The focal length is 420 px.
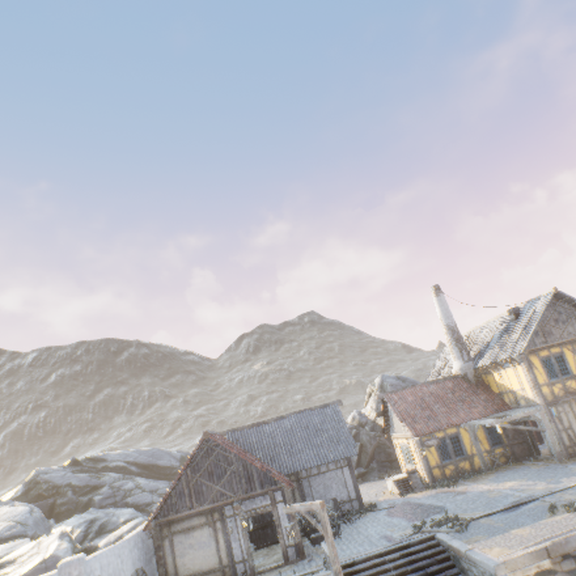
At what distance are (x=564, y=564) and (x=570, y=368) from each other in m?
14.1

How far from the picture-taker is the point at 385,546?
15689 mm

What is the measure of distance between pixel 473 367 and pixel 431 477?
791cm

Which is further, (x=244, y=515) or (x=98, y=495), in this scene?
(x=98, y=495)

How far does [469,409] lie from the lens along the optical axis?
83.6 feet

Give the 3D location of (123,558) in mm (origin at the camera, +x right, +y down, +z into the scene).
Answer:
(-5905, 9815, 14569)

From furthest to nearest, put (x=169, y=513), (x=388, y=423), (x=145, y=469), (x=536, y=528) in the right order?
(x=145, y=469)
(x=388, y=423)
(x=169, y=513)
(x=536, y=528)

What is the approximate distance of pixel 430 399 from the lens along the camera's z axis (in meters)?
26.3

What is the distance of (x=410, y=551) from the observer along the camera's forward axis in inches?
599

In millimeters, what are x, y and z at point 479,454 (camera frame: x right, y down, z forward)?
(11287, 9958, 24059)

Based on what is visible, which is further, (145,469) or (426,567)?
(145,469)

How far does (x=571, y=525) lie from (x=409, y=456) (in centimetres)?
1283

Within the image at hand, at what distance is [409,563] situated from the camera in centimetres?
1487

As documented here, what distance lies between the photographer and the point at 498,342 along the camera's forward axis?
2647 cm

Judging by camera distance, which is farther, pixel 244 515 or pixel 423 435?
pixel 423 435

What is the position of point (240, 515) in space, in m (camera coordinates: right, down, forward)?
(-1.94, 9.34, 16.55)

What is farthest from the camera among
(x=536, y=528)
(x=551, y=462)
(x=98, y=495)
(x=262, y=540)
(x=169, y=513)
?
(x=98, y=495)

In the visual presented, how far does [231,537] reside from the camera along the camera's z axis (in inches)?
665

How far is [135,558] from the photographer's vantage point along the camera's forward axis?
15.3m

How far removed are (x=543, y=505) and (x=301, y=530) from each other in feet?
36.7

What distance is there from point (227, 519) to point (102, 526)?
12762 millimetres

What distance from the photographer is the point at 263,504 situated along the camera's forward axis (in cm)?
1742

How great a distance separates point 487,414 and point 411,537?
1167 cm
